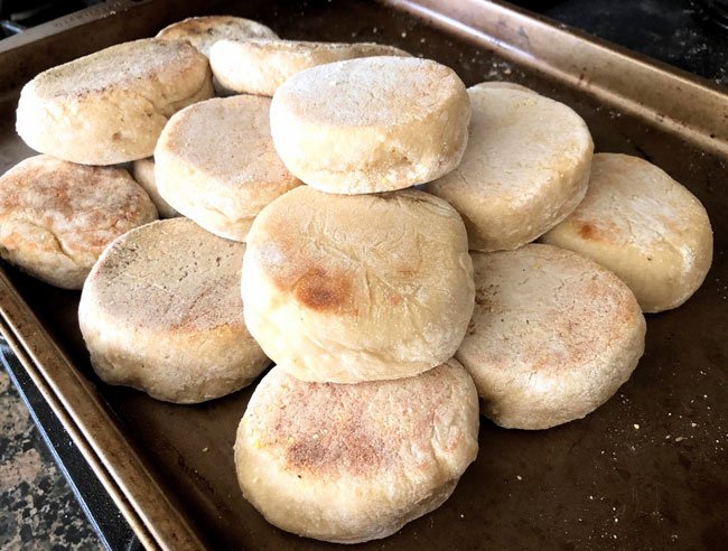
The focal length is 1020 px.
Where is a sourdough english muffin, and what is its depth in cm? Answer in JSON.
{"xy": [356, 451], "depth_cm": 36.4}
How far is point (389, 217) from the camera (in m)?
0.39
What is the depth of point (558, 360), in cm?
38.8
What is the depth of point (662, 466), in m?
0.39
